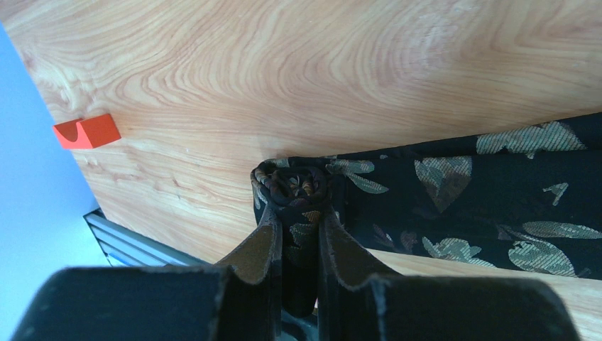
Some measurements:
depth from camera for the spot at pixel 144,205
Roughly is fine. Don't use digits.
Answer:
Thirty-two centimetres
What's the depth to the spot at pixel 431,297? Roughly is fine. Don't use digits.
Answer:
Three centimetres
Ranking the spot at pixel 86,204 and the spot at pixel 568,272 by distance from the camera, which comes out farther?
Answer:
The spot at pixel 86,204
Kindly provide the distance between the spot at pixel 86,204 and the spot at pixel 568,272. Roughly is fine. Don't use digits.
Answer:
Fifty-six centimetres
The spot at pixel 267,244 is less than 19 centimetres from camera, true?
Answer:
Yes
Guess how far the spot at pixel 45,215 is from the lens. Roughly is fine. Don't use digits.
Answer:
Forty-two centimetres
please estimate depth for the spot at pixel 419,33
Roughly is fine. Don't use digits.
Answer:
Eleven centimetres
